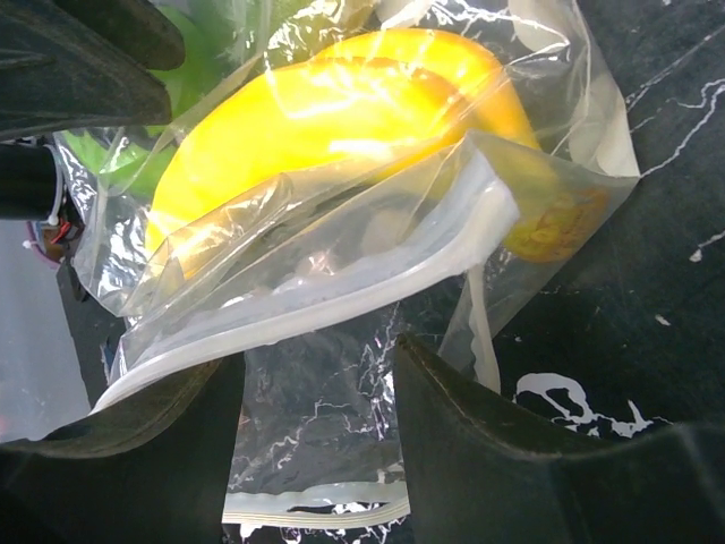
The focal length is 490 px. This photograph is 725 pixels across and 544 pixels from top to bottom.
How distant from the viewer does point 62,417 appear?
44.3 centimetres

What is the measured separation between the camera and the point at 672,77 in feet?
0.419

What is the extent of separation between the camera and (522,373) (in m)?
0.155

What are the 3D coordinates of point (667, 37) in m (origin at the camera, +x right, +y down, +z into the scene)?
(0.076, -0.058, 0.128)

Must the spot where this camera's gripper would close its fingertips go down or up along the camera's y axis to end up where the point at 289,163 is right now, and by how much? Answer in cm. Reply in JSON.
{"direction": "up", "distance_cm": 4.8}

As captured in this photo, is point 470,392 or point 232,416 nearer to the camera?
point 470,392

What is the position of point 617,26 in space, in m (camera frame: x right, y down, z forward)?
(0.067, -0.065, 0.135)

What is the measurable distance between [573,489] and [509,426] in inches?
1.21

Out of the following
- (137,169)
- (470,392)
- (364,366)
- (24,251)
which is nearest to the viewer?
(470,392)

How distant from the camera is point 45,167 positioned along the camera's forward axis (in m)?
0.367

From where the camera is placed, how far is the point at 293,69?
130 millimetres

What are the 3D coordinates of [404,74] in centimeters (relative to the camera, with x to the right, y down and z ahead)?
(1.0, -4.8, 11.9)

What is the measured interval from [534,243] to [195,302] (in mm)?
90

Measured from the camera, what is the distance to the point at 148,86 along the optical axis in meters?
0.139

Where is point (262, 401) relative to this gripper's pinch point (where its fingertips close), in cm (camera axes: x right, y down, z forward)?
(-3.0, 4.5, 9.1)

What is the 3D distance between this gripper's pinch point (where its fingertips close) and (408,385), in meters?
0.040

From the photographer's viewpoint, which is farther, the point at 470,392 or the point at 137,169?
the point at 137,169

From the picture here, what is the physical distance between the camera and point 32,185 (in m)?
0.360

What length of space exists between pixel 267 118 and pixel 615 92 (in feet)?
0.302

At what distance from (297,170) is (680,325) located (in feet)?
0.343

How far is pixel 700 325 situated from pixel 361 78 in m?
0.103

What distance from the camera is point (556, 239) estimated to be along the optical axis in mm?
136

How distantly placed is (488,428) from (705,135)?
0.097 meters

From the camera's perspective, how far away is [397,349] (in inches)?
5.51

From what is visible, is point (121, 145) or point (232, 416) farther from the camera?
point (121, 145)

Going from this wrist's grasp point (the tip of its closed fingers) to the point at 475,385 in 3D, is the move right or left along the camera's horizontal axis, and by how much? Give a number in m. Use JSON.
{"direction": "right", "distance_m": 0.042}

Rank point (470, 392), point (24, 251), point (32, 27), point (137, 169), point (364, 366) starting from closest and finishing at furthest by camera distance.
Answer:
point (470, 392)
point (32, 27)
point (137, 169)
point (364, 366)
point (24, 251)
